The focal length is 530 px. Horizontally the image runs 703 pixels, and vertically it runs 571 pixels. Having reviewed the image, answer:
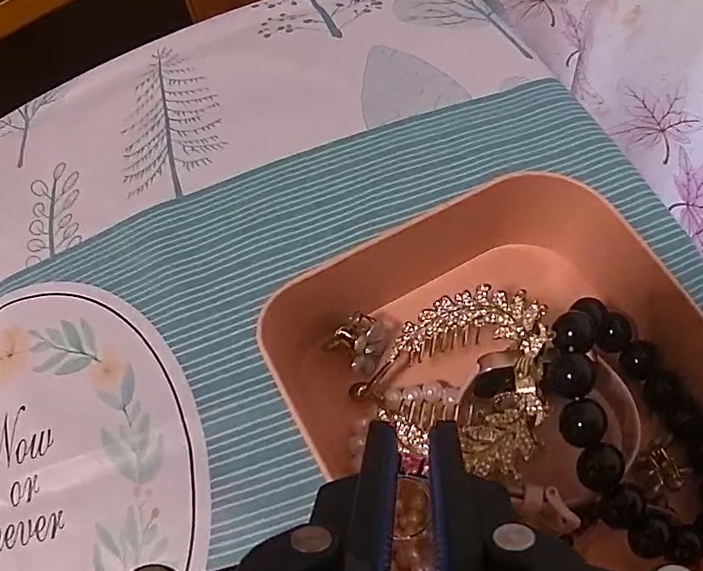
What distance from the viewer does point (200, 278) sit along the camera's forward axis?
230mm

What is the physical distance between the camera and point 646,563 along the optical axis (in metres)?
0.14

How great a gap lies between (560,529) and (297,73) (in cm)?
26.8

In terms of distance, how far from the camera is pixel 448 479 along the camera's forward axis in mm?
94

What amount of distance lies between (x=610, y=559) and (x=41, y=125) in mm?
405

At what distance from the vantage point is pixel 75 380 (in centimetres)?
21.4

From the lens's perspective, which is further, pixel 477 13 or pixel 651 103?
pixel 651 103

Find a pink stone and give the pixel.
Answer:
(410, 466)

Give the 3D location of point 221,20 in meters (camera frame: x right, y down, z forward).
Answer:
(-0.097, -0.188, 0.333)

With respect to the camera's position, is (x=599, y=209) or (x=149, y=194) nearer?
(x=599, y=209)

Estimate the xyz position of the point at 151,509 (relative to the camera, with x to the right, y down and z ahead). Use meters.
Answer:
(-0.081, 0.087, 0.183)

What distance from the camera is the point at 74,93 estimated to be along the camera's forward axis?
1.048 ft

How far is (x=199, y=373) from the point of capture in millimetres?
208

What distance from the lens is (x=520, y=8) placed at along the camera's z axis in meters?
0.52

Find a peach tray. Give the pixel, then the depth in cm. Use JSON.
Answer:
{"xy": [609, 233], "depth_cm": 17.1}

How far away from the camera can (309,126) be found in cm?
26.7

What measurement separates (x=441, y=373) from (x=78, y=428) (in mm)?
158

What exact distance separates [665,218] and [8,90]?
0.93 m

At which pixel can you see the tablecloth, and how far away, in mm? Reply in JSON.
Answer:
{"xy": [87, 233], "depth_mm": 254}

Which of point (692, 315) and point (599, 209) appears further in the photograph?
point (599, 209)

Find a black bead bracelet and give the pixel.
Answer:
(578, 371)
